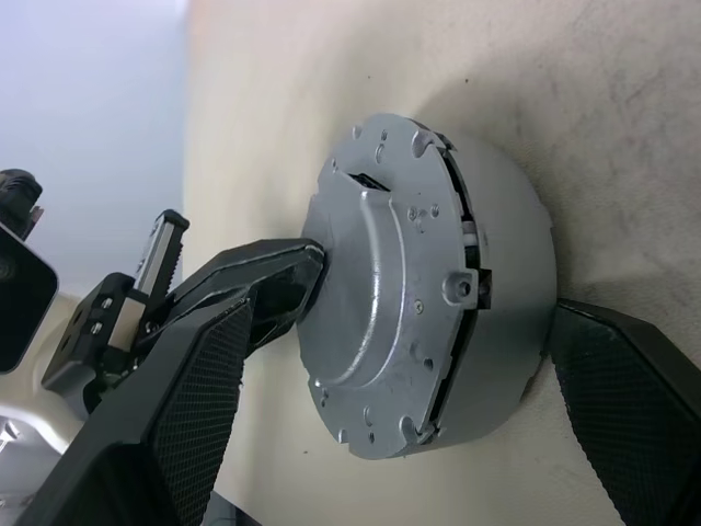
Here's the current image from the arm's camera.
is the spot at (536, 227) further away than 0.16 metres from cam
(yes/no) no
Guess how far the spot at (633, 182) is from the lens. Give it in meters. Digits only. 0.089
What's the depth of the spot at (412, 323) in this frame, in meters? Digits only. 0.097
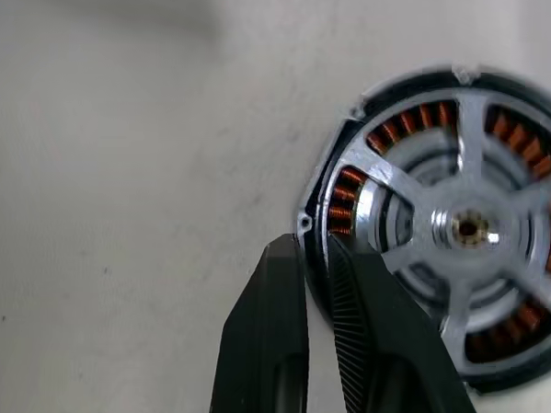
is the spoked rotor at (464, 227) further away than 0.08 metres from cam
(yes/no) yes
Guess how far the spot at (120, 177) is from the lens. Give it in meters. Digits only. 0.119
What's the depth of the spot at (283, 79) in this frame, in meters? Digits only. 0.132
